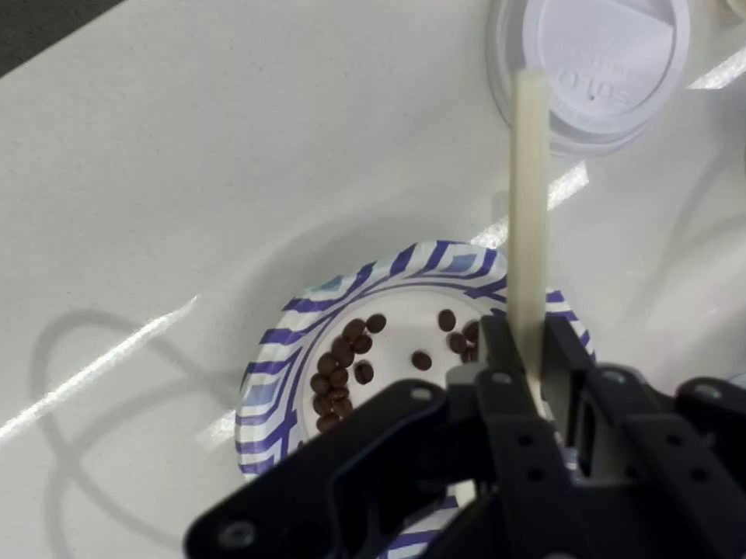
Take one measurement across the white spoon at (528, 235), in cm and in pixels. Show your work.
True size ≈ 1.1 cm
Edge pixels: (508, 234), (547, 236)
Apparent size = √((547 - 508)² + (236 - 234)²) = 39 px
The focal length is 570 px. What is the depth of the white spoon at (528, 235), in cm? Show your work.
Distance from the camera = focal length · true size / apparent size = 570 · 1.1 / 39 = 16.1 cm
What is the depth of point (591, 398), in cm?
12.3
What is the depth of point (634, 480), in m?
0.099
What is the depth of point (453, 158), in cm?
23.9
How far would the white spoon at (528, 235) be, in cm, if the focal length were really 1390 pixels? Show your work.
Distance from the camera = focal length · true size / apparent size = 1390 · 1.1 / 39 = 39.2 cm
